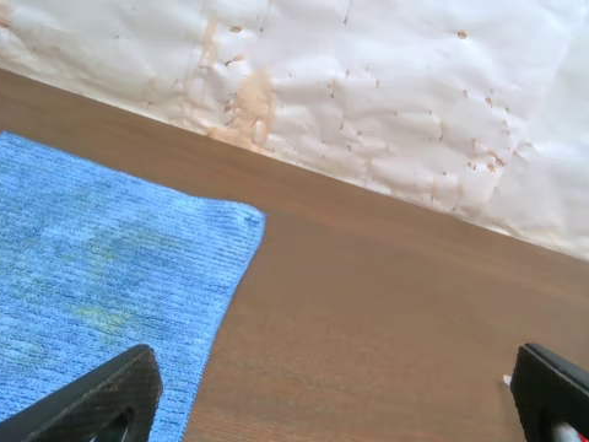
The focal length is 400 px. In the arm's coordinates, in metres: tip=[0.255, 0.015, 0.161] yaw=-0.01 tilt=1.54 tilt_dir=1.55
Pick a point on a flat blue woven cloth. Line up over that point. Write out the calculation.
Flat blue woven cloth: at (65, 270)
Going straight down, the gripper lands: below the image
Gap right in the image ≈ -0.168 m
Gap up in the image ≈ 0.168 m
Image right, in the arm's axes = (cos(yaw), sin(yaw)) = (cos(-0.01), sin(-0.01)) = (1.000, -0.010)
Image up, in the arm's axes = (-sin(yaw), cos(yaw)) = (0.010, 1.000)
Move = gap right · image right + gap up · image up = -0.168 · (1.000, -0.010) + 0.168 · (0.010, 1.000) = (-0.166, 0.170) m
New position = tip + move = (0.255, 0.015) + (-0.166, 0.170) = (0.089, 0.185) m
Length of the move = √((-0.166)² + 0.170²) = 0.238 m
Lined up before moving (within 0.02 m)? 0.238 ≥ 0.02, so no
